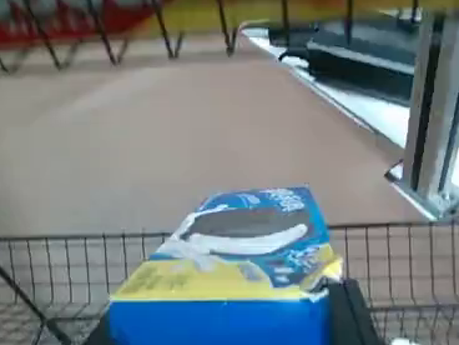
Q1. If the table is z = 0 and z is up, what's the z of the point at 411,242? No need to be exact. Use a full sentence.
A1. Measured up from the table, the point at 411,242 is at 0.00 m.

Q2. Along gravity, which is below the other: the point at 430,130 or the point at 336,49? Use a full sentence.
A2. The one that's lower is the point at 336,49.

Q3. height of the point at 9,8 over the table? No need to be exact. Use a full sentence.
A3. Measured up from the table, the point at 9,8 is at 0.37 m.

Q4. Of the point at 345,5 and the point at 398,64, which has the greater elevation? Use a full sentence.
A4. Of the point at 345,5 and the point at 398,64, the point at 345,5 is higher.

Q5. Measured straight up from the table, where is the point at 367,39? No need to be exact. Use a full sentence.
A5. Measured up from the table, the point at 367,39 is at 0.05 m.

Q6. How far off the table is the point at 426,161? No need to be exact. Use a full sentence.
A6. Measured up from the table, the point at 426,161 is at 0.06 m.

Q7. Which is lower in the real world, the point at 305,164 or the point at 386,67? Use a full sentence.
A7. The one that's lower is the point at 305,164.

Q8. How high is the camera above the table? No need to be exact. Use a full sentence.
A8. The lens's height over the table is 0.41 m.

